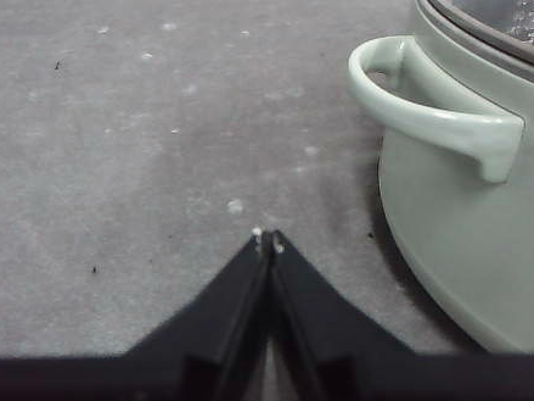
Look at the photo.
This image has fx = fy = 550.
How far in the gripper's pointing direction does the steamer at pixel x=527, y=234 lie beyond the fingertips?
Roughly 45 mm.
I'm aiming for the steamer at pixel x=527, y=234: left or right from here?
Right.
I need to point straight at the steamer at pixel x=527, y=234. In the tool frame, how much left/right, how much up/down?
85 mm right and 22 mm down.
